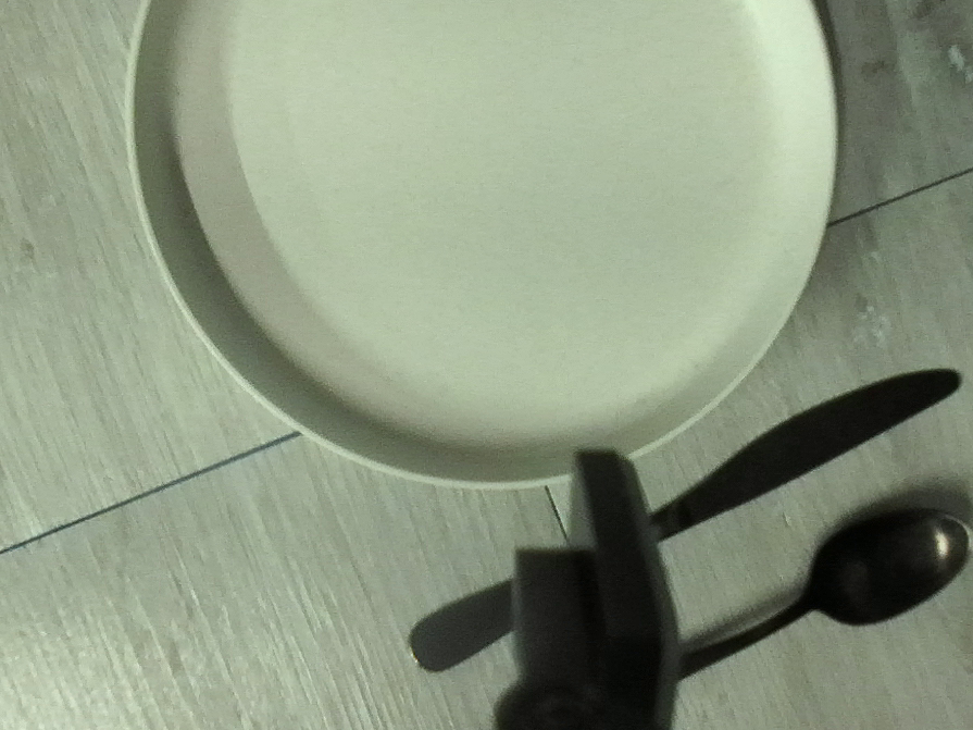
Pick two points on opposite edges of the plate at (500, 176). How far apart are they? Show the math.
Actual size ≈ 24.7 cm
Edges: (141, 202), (830, 202)
Apparent size = 830 − 141 = 689 px
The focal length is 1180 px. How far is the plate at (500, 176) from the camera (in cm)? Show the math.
Distance = focal length × actual size / apparent size = 1180 × 24.7 / 689 = 42.3 cm
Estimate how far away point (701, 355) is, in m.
0.45
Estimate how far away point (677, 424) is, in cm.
42.8
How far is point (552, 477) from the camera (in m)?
0.42
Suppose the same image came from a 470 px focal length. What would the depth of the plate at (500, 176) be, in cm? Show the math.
Distance = focal length × actual size / apparent size = 470 × 24.7 / 689 = 16.8 cm
